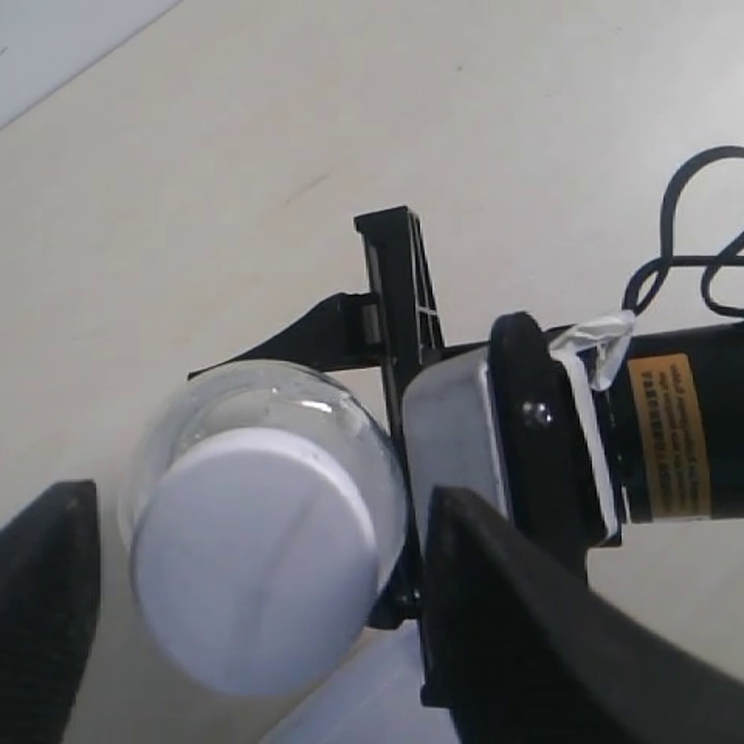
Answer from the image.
the label seen at (673, 437) left-right relation to gripper:
Right.
the white bottle cap seen at (239, 582) offset from gripper (L/R):
Left: 0.5 centimeters.
the label seen at (673, 437) ahead of fingertips along the gripper's pointing direction:
7.7 centimeters.
